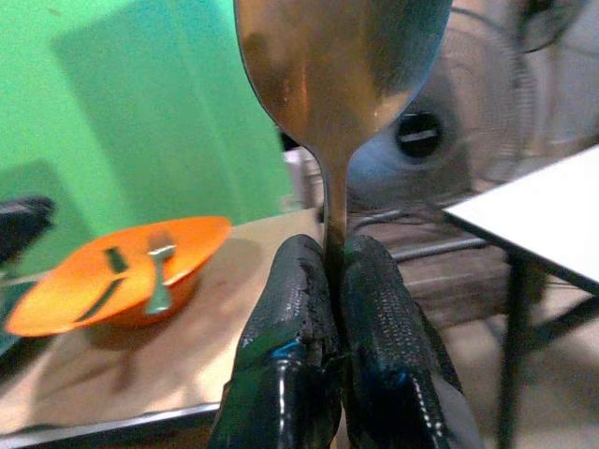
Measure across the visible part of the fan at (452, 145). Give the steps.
True span ≈ 36.3 cm
Edge pixels: (410, 208), (516, 50)
Span in pixels = √((516 - 410)² + (208 - 50)²) = 190 px
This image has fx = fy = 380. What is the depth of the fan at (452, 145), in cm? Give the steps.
Depth = focal length · true span / span in pixels = 380 · 36.3 / 190 = 72.6 cm
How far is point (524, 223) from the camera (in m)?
0.43
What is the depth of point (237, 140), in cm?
53.8
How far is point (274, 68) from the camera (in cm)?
8.7
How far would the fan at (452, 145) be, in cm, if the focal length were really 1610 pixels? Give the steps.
Depth = focal length · true span / span in pixels = 1610 · 36.3 / 190 = 307.6 cm
